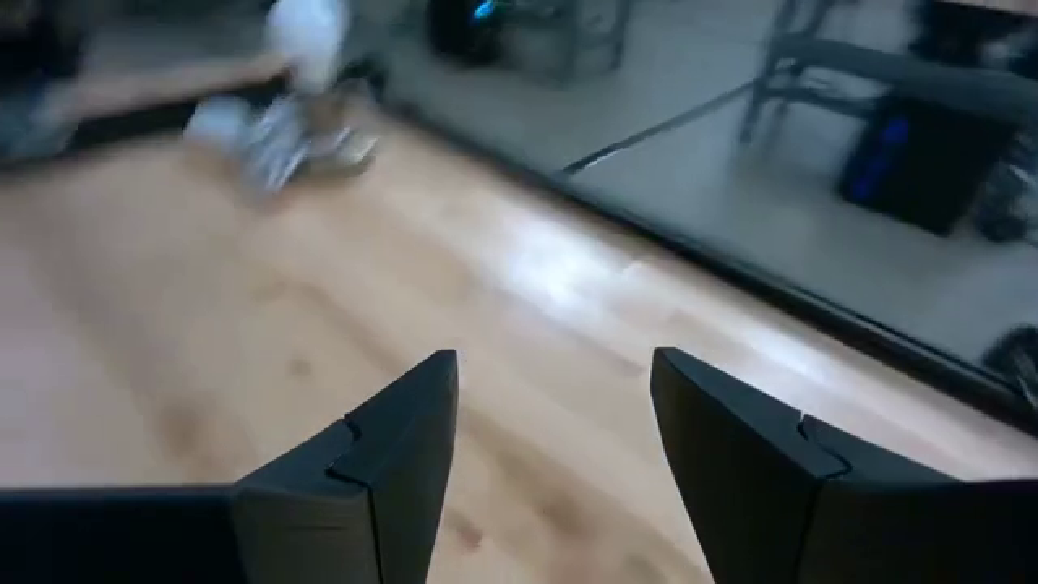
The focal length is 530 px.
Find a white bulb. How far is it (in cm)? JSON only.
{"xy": [310, 34], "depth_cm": 45.9}
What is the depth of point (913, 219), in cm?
224.4
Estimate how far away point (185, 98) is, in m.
0.58
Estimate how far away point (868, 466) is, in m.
0.06
